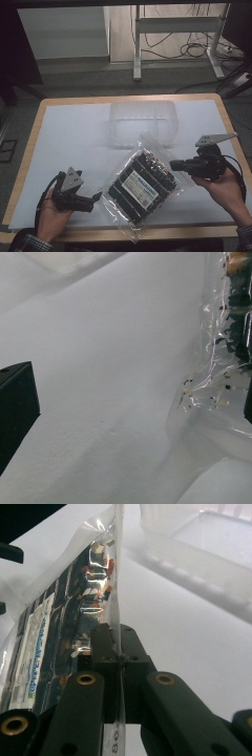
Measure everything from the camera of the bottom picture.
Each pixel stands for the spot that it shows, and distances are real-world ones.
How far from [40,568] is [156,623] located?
0.237m

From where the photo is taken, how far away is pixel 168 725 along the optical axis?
2.23 inches

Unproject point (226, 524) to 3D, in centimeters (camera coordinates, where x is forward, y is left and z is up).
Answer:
(35.0, -14.1, 15.1)

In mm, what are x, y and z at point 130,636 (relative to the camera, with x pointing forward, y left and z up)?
(97, -2, -3)

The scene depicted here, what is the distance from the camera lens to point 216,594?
0.284 meters

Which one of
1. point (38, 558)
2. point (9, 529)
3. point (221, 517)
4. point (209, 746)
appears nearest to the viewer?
point (209, 746)

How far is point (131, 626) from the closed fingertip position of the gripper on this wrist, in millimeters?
171

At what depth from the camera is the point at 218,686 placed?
225mm

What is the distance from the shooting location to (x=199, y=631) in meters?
0.261

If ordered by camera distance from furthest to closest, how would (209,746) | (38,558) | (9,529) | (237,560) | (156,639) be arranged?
(9,529), (38,558), (237,560), (156,639), (209,746)

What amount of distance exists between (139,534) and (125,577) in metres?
0.100

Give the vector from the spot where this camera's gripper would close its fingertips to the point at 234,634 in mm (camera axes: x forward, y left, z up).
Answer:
(139, -118, 2)

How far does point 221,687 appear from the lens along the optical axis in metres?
0.225

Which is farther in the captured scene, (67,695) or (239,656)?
(239,656)

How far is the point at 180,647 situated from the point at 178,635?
0.015 m

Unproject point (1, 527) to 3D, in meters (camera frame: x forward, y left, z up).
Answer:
(0.892, 0.524, 0.434)

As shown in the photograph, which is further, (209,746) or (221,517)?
(221,517)

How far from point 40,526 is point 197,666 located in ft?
1.424

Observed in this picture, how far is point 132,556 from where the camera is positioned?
355 mm

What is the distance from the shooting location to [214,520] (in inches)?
14.23

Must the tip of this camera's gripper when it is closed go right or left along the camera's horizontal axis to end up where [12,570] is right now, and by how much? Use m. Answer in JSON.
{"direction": "left", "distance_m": 0.204}

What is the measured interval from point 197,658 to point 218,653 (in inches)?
0.81

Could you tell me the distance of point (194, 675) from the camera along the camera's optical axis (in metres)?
0.235

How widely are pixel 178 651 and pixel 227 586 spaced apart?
0.094m

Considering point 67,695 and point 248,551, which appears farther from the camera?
point 248,551

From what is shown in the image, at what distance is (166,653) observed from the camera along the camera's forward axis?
25.3cm

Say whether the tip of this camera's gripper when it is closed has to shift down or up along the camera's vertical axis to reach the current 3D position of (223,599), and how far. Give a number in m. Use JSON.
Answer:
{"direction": "up", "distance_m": 0.042}
